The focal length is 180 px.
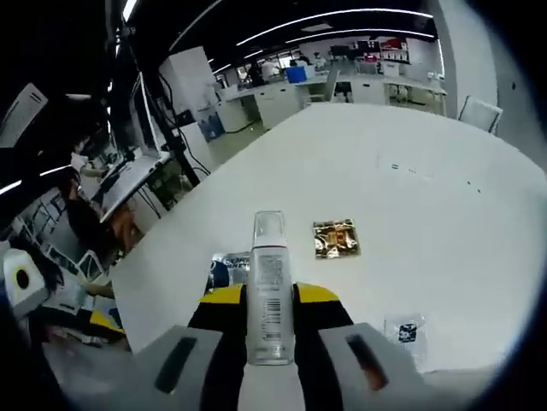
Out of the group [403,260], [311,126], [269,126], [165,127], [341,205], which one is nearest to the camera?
[403,260]

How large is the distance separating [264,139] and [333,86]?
4.788 ft

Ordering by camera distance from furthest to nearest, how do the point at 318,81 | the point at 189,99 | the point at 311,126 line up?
the point at 189,99 → the point at 318,81 → the point at 311,126

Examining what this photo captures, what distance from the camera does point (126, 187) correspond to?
0.384 meters

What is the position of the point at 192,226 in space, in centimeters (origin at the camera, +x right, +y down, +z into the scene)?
(-17.5, 4.7, 37.2)

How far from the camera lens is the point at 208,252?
304 mm

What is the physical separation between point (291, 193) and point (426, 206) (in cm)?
26.3

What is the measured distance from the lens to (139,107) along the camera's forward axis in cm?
36.6

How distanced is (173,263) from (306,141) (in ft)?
1.581

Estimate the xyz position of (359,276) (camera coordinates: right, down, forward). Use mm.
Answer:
(111, 90, 196)

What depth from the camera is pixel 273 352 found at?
0.071 metres

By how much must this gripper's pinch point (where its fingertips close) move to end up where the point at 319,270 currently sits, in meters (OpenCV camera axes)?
(0.052, 0.030, 0.095)

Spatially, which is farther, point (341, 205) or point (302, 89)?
point (302, 89)

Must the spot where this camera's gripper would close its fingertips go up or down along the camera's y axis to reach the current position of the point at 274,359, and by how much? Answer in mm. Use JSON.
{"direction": "down", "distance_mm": 23}

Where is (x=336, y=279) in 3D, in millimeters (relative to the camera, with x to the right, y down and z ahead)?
(83, 94, 205)

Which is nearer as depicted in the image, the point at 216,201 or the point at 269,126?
the point at 216,201

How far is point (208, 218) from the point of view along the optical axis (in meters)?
0.374

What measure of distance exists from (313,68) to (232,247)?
320.0 cm

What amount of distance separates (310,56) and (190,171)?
5.026m

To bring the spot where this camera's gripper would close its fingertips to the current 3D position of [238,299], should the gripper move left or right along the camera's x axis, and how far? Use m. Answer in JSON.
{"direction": "left", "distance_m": 0.029}

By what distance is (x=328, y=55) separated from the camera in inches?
119.94

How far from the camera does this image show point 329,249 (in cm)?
24.1

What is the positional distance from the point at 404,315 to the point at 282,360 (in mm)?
171

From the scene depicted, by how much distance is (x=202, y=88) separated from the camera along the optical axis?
10.441 feet

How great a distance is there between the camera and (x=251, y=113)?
3.329m

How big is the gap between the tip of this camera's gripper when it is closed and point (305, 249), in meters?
0.132
